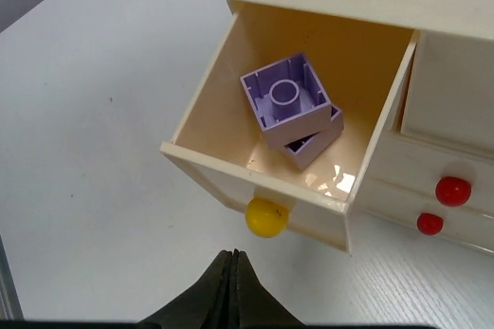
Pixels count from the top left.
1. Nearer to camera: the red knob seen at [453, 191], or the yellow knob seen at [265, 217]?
The yellow knob
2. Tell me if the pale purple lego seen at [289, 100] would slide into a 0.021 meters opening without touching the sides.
No
